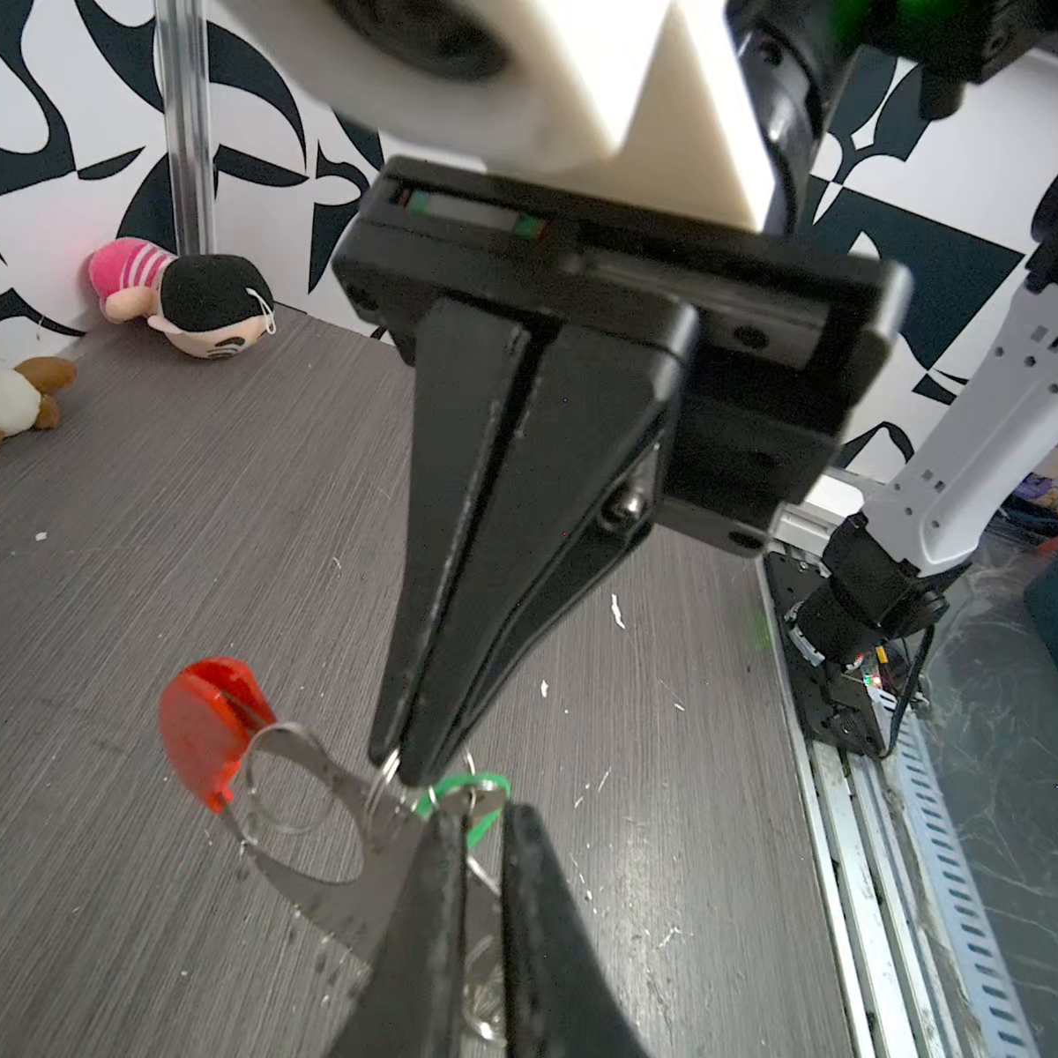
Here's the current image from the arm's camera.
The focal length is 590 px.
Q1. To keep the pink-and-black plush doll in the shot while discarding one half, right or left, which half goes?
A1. right

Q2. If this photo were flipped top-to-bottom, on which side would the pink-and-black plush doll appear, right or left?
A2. left

